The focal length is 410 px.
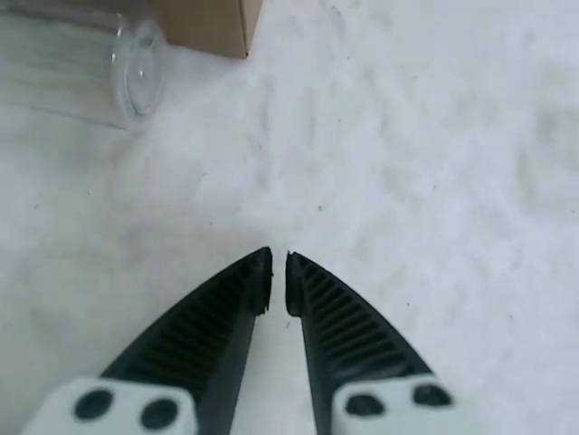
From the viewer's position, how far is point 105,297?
14.8 centimetres

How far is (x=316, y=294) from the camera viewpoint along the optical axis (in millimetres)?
117

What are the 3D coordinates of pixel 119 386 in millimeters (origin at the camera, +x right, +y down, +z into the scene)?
(-33, 31, 76)

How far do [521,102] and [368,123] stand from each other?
0.213 feet

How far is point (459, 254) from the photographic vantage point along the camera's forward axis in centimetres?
15.9

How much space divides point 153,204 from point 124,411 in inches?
3.85

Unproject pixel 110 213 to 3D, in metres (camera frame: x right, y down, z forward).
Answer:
(-0.071, -0.002, 0.155)

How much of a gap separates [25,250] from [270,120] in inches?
4.07

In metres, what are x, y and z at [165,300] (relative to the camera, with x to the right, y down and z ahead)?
(-0.048, 0.030, 0.149)

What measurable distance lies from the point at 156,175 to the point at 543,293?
15.6 cm

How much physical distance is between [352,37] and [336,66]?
0.014 meters

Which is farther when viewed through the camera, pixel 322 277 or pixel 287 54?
pixel 287 54

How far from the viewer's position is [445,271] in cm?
15.7

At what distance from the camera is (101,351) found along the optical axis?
0.144 metres

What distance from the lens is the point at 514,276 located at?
0.518 feet

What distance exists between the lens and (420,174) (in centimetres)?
16.5

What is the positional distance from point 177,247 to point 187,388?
79mm

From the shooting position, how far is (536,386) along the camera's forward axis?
0.480 feet

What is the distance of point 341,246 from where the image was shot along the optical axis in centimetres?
15.8
